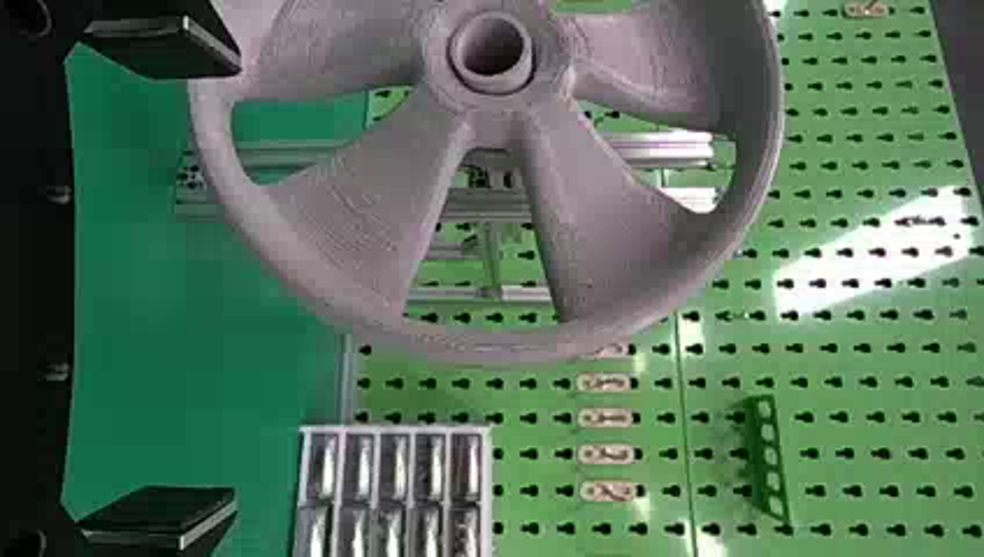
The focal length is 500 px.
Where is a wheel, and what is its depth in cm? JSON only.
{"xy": [500, 61], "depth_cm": 24.7}
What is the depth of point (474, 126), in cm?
23.4
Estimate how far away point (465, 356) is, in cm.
21.0
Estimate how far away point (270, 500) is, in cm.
52.7
